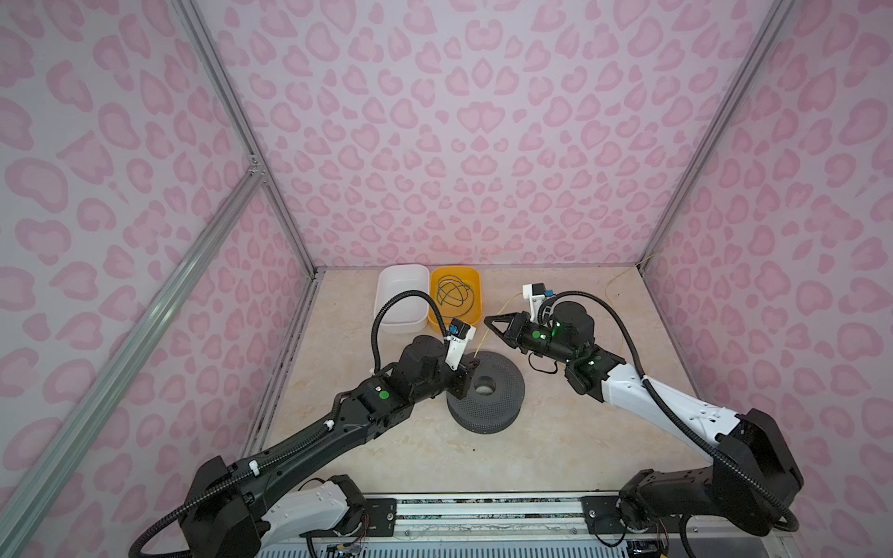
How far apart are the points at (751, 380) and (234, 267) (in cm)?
128.9
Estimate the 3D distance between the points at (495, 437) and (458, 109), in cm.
82.5
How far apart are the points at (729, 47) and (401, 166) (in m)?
0.809
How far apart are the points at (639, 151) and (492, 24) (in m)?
0.503
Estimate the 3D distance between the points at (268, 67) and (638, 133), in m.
0.921
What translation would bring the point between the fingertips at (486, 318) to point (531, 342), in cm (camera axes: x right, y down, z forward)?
8.2, 4.2, -8.3
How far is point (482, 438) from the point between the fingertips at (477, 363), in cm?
22.8
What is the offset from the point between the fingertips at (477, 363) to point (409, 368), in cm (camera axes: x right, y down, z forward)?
-12.1, -3.0, -19.6
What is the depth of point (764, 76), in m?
0.771
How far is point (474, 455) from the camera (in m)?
0.835
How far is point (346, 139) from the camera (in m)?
0.920
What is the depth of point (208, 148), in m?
0.786
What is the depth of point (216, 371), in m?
0.815
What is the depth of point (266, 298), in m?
1.019
